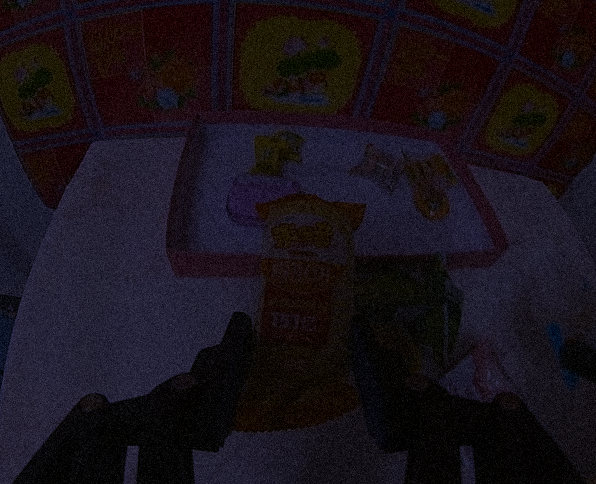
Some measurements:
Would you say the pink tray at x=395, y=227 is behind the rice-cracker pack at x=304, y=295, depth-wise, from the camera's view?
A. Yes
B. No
A
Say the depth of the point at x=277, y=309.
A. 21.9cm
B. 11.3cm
B
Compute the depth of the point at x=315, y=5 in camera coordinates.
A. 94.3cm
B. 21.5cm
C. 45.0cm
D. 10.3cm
B
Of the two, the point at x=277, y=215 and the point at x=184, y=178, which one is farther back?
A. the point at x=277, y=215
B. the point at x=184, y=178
B
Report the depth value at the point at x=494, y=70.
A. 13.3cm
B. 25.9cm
B
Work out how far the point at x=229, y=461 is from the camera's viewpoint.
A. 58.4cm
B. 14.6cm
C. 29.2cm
B
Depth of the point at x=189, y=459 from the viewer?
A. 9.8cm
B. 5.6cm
B
